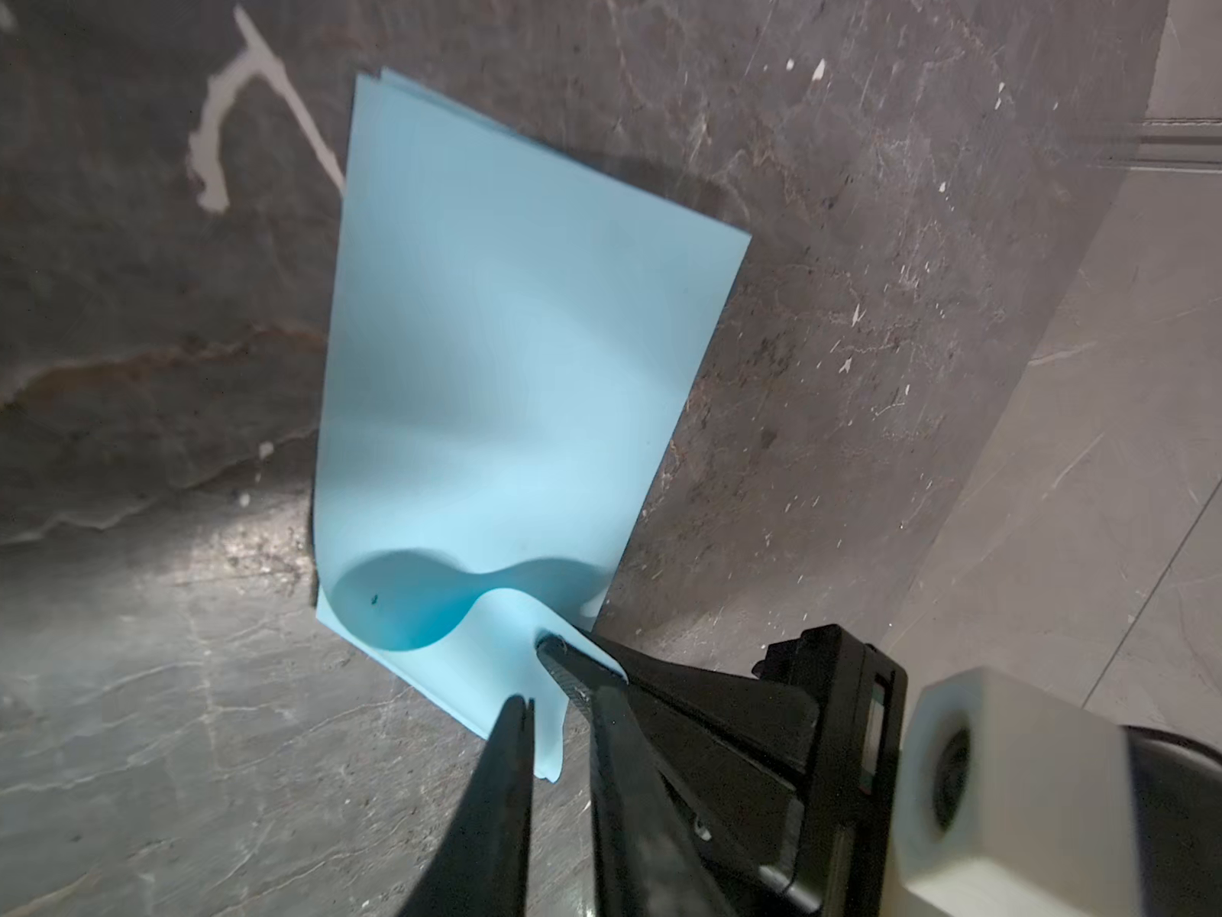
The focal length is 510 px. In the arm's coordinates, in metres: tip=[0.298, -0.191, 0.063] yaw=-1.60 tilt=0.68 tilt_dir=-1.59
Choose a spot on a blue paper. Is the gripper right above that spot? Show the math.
Blue paper: at (532, 291)
Going straight down, the gripper lands at: (432, 576)
Offset right in the picture ≈ 0.031 m
Offset up in the picture ≈ 0.063 m
Picture right, in the arm's axes = (cos(yaw), sin(yaw)) = (cos(-1.60), sin(-1.60)) = (-0.029, -1.000)
Picture up, in the arm's axes = (-sin(yaw), cos(yaw)) = (1.000, -0.029)
Move = offset right * picture right + offset up * picture up = 0.031 * (-0.029, -1.000) + 0.063 * (1.000, -0.029) = (0.062, -0.033) m
Target = tip + move = (0.298, -0.191) + (0.062, -0.033) = (0.360, -0.224) m
Distance to move = sqrt(0.062^2 + (-0.033)^2) = 0.070 m
Lined up (within 0.02 m)? 0.070 >= 0.02, so no
